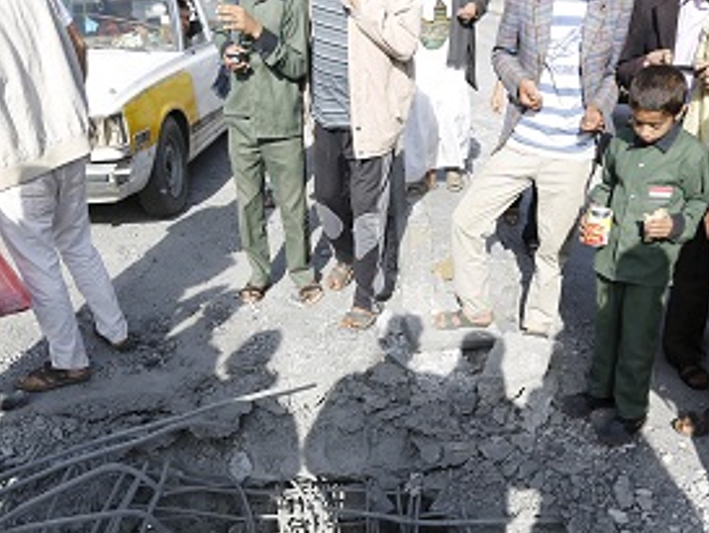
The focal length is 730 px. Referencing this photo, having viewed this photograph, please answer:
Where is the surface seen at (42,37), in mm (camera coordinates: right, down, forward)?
(-1264, -926, 3002)

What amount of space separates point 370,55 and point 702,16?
5.15 ft

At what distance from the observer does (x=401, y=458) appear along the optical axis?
310cm

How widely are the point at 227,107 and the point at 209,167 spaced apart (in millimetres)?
3349

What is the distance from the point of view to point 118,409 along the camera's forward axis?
3.26 metres

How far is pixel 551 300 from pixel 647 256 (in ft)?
2.65

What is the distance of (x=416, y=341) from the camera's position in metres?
3.50

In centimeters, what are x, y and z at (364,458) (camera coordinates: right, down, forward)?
(5, 84, 312)

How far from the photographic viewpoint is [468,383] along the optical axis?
3.28 metres

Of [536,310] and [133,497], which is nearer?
[133,497]

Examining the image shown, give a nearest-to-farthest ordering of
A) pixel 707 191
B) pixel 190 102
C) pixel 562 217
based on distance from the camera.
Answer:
pixel 707 191 < pixel 562 217 < pixel 190 102

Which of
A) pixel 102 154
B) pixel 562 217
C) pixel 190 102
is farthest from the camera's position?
pixel 190 102

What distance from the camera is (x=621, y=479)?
278cm

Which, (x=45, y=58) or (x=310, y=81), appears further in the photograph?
(x=310, y=81)

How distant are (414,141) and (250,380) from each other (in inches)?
109

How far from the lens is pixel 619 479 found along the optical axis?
2791 millimetres

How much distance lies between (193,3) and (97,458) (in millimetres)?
4722

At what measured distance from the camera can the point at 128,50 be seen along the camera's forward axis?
599 cm

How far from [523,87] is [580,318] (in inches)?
53.0

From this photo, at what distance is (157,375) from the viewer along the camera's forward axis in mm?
3557

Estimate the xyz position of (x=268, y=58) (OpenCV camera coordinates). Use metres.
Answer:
(-0.41, -0.99, 3.53)

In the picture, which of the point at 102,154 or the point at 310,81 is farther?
the point at 102,154

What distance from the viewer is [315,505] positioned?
3042 mm
